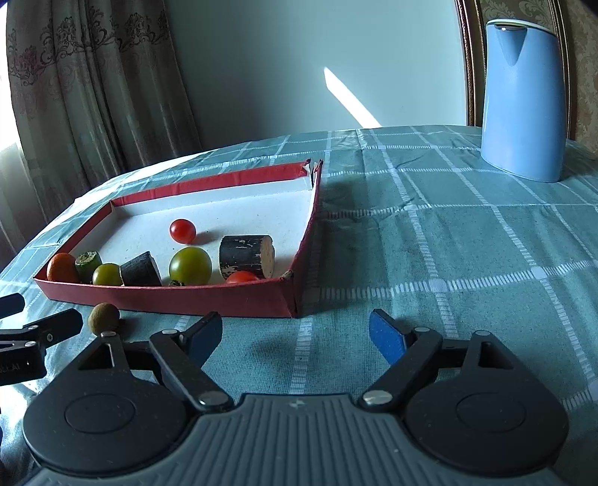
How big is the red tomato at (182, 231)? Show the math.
True span ≈ 2.4 cm
Endpoints: (180, 243), (185, 219)
Span in pixels = √((185 − 180)² + (243 − 219)²) = 25 px
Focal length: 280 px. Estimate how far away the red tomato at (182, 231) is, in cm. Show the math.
Depth = focal length × true span ÷ span in pixels = 280 × 2.4 ÷ 25 = 26.9 cm
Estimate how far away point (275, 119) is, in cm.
107.3
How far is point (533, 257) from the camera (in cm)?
16.1
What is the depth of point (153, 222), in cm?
32.1
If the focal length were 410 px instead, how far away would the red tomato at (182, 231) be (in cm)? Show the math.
Depth = focal length × true span ÷ span in pixels = 410 × 2.4 ÷ 25 = 39.4 cm
